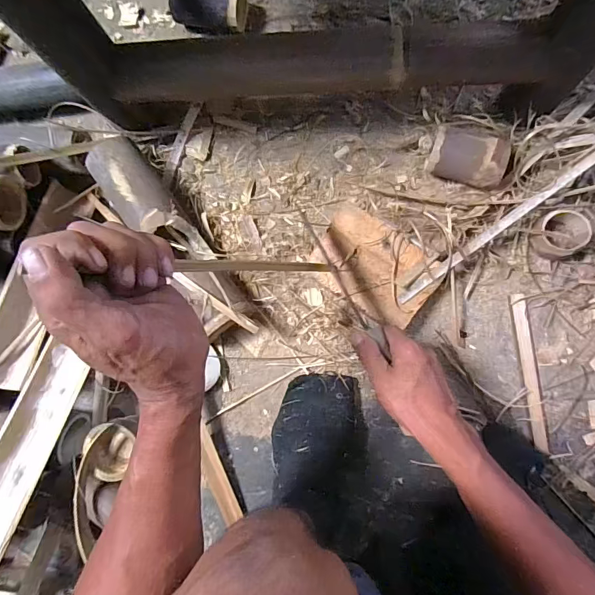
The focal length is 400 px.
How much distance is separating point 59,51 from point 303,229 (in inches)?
13.65

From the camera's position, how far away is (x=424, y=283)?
0.53 meters

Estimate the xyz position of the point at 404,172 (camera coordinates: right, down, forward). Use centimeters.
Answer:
(15.6, -18.1, 58.9)

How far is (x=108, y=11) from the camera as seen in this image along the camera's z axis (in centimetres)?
65.4

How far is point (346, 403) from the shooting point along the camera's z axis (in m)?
0.54

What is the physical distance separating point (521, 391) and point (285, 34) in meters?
0.61

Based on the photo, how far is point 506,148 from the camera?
1.687ft

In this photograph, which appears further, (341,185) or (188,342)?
(341,185)

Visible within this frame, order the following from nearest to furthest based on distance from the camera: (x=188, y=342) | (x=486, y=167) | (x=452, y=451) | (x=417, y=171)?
1. (x=188, y=342)
2. (x=452, y=451)
3. (x=486, y=167)
4. (x=417, y=171)

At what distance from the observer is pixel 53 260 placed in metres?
0.21

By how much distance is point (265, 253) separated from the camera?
1.938 ft

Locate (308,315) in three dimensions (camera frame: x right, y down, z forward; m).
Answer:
(0.015, 0.026, 0.569)

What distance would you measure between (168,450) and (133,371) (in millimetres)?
68

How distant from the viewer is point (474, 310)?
556mm

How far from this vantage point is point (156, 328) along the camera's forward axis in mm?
241

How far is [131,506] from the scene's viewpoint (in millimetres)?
278

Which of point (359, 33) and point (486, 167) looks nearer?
point (486, 167)

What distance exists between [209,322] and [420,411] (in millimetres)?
282

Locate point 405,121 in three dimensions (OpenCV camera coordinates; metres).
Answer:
(0.156, -0.256, 0.591)

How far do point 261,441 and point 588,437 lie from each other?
0.43 m

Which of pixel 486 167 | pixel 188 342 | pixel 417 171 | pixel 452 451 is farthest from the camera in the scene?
pixel 417 171

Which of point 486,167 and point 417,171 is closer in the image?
point 486,167

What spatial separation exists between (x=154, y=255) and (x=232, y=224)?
1.126 ft
